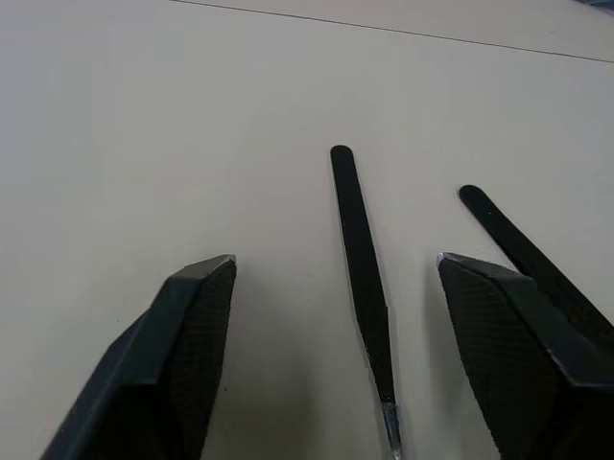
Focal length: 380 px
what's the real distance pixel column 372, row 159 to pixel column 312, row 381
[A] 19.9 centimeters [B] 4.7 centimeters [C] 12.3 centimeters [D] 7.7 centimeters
[D]
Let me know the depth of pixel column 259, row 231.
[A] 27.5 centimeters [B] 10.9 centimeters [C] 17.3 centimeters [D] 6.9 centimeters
[B]
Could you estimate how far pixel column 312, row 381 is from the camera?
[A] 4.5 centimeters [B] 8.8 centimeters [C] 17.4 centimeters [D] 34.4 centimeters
[B]
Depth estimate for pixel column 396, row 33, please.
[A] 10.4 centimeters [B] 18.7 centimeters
[B]
